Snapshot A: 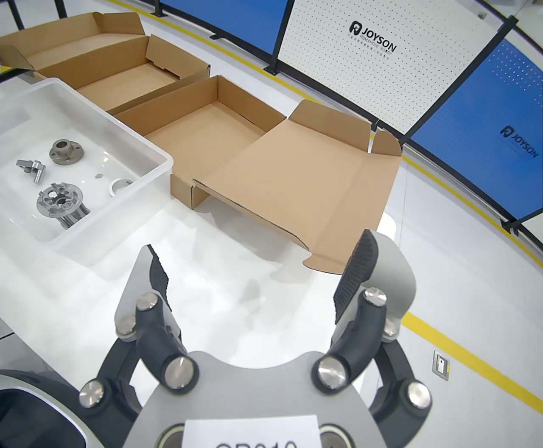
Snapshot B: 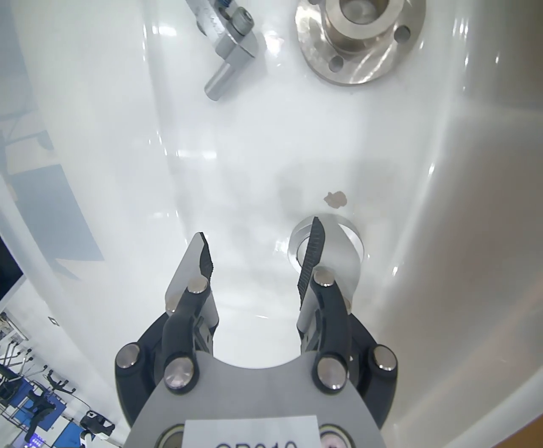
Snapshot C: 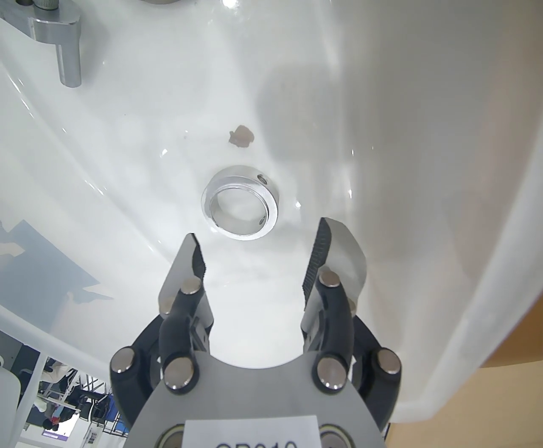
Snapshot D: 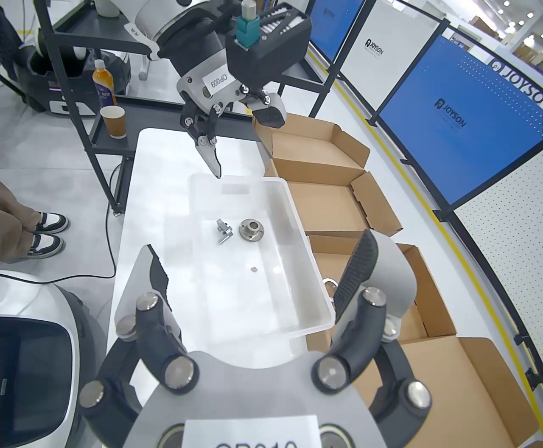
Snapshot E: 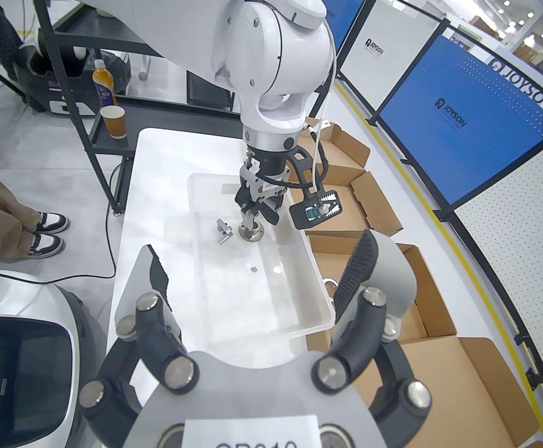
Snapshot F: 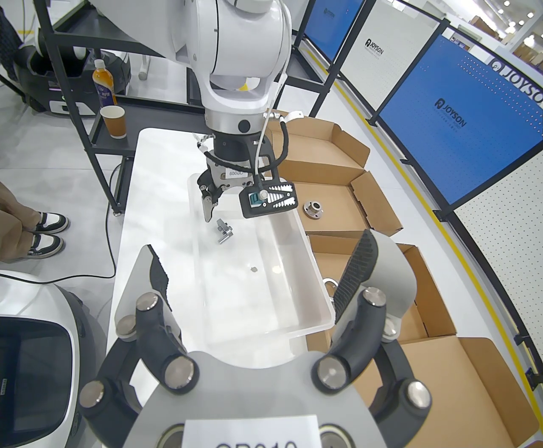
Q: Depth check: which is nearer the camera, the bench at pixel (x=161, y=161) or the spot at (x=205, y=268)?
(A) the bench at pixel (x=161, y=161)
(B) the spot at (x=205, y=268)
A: (B)
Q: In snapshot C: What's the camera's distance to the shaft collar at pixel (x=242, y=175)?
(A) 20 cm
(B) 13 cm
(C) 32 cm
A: (B)
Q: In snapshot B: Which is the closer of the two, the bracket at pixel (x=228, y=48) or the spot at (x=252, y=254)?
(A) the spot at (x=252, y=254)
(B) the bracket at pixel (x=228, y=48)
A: (B)
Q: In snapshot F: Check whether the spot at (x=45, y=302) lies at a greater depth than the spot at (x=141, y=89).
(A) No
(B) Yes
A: (A)
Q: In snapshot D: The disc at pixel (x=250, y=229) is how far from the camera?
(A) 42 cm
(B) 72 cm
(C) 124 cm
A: (A)
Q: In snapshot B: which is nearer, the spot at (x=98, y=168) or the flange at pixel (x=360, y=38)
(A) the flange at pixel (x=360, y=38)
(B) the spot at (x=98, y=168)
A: (A)
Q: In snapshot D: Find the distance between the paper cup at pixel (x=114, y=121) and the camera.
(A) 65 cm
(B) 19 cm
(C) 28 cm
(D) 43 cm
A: (A)
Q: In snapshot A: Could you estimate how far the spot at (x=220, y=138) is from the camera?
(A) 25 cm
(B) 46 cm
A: (B)
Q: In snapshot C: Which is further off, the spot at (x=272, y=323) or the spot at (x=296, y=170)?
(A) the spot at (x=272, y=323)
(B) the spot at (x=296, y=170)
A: (A)
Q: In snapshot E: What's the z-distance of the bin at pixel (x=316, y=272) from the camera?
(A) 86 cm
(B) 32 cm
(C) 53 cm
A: (B)
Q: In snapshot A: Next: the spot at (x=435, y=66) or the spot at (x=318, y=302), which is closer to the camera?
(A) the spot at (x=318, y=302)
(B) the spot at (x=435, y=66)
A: (A)
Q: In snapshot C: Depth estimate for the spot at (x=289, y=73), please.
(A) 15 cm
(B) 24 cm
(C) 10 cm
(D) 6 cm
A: (C)
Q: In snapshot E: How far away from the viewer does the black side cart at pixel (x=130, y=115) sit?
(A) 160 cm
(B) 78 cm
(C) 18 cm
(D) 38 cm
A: (B)
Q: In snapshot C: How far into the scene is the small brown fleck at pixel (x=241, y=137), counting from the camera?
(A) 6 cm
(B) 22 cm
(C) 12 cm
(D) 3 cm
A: (C)
